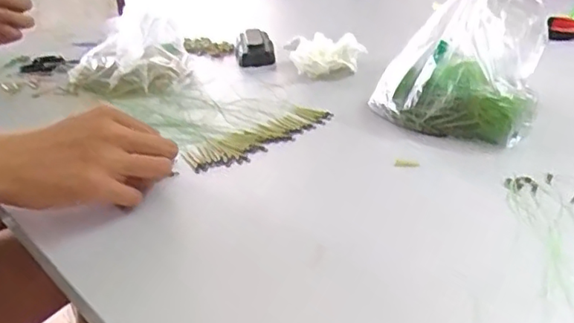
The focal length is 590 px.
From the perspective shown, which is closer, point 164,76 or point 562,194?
point 562,194

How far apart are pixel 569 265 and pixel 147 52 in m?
0.58

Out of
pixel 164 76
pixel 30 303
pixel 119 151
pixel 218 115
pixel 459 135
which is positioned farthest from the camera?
pixel 30 303

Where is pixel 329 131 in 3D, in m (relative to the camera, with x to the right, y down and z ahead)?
(0.044, -0.031, 0.618)

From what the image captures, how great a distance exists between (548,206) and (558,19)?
499mm

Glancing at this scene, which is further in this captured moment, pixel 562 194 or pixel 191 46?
pixel 191 46

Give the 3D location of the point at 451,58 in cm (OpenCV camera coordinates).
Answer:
(16.6, -10.4, 59.3)

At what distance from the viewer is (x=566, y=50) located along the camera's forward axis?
0.78 metres

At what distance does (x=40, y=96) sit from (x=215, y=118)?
29.2 centimetres

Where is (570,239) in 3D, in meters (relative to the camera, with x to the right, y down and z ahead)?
(0.206, 0.057, 0.428)

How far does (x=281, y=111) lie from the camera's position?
26.04 inches

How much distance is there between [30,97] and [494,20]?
1.963 ft

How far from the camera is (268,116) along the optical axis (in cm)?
65.1

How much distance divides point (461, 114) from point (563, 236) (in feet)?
0.60

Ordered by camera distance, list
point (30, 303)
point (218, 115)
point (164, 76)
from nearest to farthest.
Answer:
point (218, 115) → point (164, 76) → point (30, 303)

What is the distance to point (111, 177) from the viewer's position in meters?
0.47

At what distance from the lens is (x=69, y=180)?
1.495ft

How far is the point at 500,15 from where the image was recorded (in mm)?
624

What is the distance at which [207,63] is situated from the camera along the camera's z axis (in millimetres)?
825

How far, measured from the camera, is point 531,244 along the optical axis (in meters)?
0.43

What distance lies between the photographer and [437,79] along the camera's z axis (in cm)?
59.1

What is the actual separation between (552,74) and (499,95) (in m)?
0.20

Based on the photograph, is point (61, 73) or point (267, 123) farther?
point (61, 73)
